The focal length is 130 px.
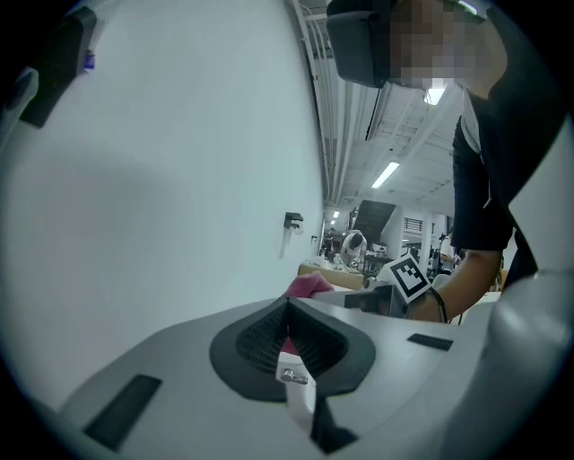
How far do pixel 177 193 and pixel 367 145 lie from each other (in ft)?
9.599

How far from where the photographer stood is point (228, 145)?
32.7 cm

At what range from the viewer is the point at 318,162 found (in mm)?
2052

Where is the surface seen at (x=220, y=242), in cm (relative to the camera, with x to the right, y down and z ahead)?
(-18.4, 3.7, 36.2)

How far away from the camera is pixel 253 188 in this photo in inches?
19.10

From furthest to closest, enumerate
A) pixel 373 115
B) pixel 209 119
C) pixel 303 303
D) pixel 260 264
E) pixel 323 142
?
pixel 323 142
pixel 373 115
pixel 260 264
pixel 209 119
pixel 303 303

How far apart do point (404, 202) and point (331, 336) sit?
5096mm

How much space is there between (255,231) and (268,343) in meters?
0.486

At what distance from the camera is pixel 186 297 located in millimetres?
259

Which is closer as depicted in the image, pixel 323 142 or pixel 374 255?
pixel 323 142

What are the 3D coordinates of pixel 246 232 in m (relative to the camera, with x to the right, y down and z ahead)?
(-0.141, 0.011, 0.482)

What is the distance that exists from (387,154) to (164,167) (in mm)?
3185

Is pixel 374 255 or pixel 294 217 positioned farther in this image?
pixel 374 255

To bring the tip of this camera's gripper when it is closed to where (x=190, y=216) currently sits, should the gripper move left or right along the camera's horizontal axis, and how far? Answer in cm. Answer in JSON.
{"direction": "left", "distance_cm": 21.5}

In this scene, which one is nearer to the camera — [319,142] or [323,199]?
[319,142]

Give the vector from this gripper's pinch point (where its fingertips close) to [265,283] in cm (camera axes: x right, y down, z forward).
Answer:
(-11.7, 24.1, 59.2)

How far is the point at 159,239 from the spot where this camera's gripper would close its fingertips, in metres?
0.259

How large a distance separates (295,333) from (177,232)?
0.280 metres

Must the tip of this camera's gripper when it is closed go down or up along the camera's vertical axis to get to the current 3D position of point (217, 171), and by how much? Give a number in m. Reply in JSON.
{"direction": "up", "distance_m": 0.202}

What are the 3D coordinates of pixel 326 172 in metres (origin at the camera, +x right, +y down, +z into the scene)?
(0.891, -1.219, 2.703)

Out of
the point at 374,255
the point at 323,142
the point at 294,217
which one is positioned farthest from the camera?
the point at 374,255

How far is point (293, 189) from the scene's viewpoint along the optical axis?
38.64 inches

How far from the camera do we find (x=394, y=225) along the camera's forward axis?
3.829 m

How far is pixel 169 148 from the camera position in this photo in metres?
0.184

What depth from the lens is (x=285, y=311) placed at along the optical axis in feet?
0.319

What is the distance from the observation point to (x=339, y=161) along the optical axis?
225.5 centimetres

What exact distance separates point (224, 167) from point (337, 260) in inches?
72.81
